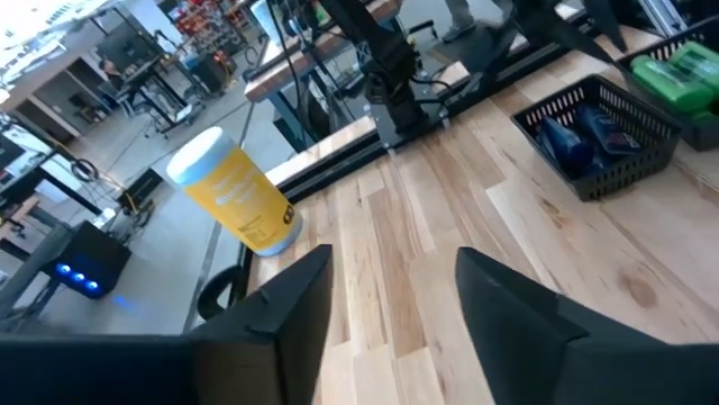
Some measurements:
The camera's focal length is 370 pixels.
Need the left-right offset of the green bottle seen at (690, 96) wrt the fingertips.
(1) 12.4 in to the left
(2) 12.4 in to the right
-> 2
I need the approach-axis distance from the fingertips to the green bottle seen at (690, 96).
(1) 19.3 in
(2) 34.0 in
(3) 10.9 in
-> 3
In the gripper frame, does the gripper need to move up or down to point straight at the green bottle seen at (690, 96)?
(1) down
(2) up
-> 2
